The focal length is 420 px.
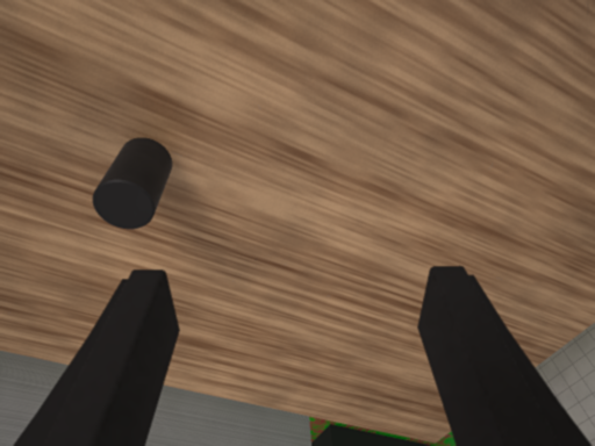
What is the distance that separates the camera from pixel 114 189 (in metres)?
0.195

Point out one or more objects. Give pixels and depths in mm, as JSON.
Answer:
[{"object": "cylinder", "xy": [134, 184], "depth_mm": 194}]

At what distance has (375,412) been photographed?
41.6 cm

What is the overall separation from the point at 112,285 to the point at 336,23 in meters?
0.225

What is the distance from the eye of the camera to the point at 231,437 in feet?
2.199

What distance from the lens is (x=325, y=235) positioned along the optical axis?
27.8cm

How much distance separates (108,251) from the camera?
276 mm

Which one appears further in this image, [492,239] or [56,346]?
[56,346]

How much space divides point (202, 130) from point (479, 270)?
0.218 meters

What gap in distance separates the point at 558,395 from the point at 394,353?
0.278 metres

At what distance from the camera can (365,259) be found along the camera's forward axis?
11.53 inches

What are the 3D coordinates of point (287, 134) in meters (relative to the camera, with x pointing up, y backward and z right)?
(0.050, -0.234, -0.006)

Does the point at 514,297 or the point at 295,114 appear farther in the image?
the point at 514,297

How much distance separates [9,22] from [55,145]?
0.062m

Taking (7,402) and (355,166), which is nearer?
(355,166)

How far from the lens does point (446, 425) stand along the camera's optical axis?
1.438 feet

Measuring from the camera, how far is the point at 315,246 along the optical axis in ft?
0.930

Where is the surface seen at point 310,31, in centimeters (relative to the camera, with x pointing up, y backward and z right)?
(9.3, -20.3, 0.7)
